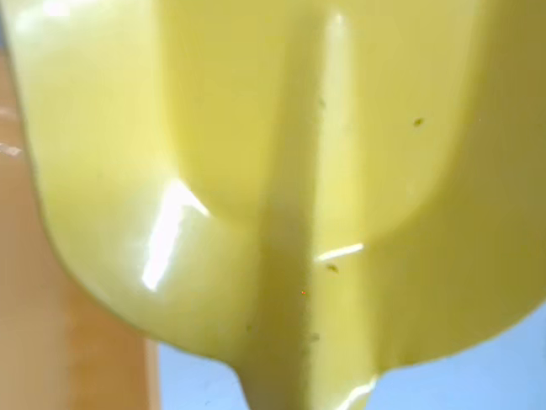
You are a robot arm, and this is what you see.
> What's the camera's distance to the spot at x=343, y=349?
0.090 m
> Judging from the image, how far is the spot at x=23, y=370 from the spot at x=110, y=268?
0.203 m
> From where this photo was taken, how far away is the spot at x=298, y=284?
0.090 m
